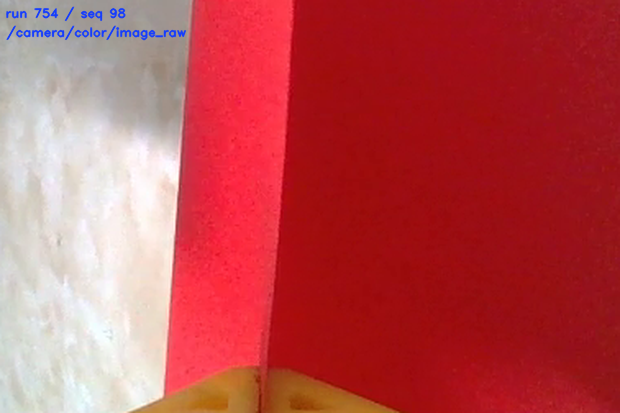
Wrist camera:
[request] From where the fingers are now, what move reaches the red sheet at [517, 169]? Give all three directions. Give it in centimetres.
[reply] 4.1 cm to the right, 2.7 cm up and 2.2 cm forward.
